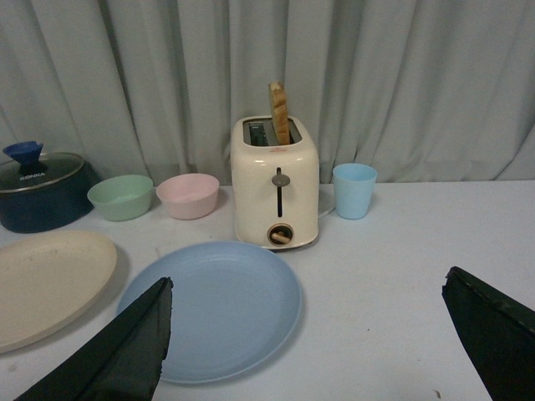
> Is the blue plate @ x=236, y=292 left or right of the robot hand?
Left
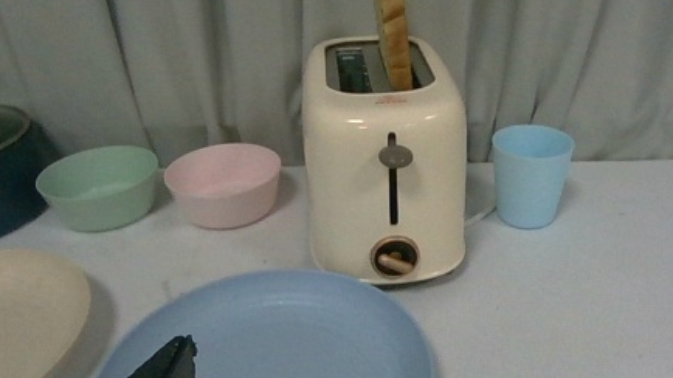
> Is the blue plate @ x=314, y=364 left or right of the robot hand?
Left
